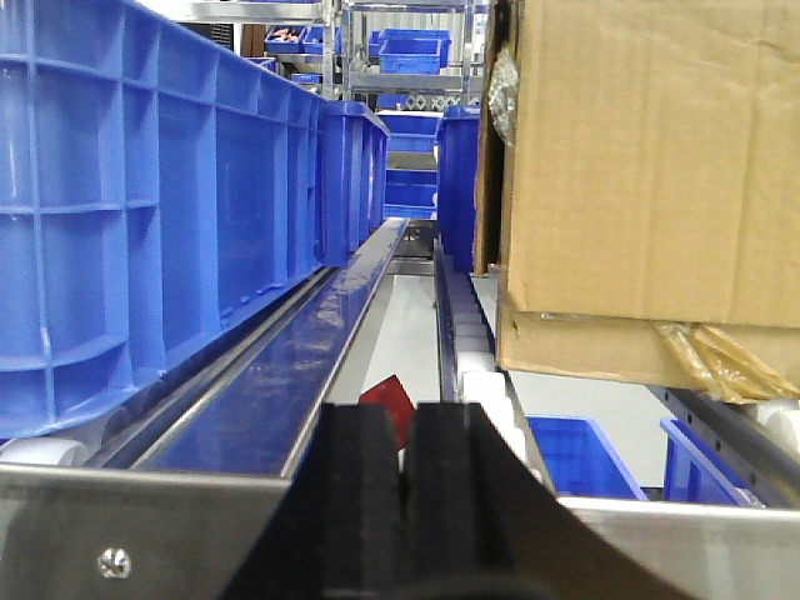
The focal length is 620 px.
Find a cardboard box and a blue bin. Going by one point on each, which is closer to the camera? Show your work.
Cardboard box: at (648, 209), depth ≈ 29.5 cm
Blue bin: at (456, 136), depth ≈ 61.3 cm
Comparison: 29.5 < 61.3
Answer: cardboard box
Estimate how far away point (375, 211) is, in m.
0.855
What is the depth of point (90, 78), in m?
0.225
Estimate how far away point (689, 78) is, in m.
0.284
